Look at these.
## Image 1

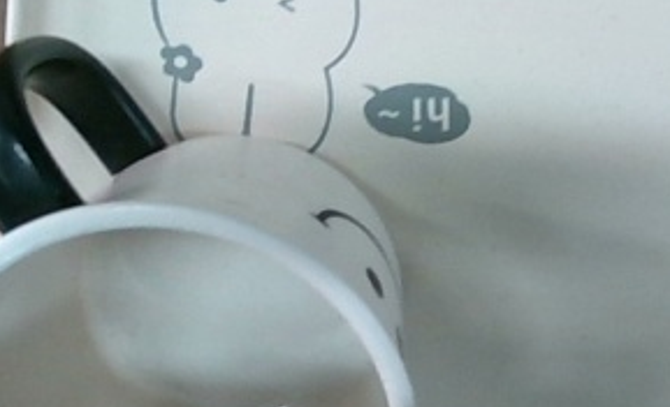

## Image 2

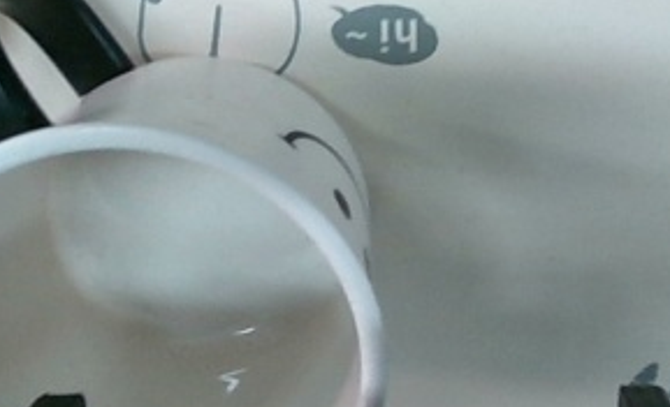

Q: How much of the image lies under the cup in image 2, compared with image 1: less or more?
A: more
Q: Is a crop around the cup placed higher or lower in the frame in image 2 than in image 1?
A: higher
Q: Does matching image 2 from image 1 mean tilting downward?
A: yes
